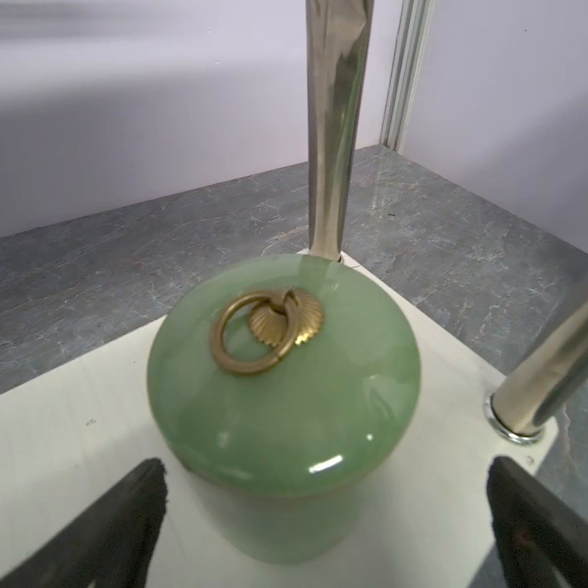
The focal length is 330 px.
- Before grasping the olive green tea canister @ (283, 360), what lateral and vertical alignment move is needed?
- Left 0.9cm / up 3.4cm.
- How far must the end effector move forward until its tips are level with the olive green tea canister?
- 0.7cm.
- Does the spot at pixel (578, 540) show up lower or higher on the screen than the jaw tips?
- Lower.
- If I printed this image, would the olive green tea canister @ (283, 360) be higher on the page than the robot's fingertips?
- Yes.
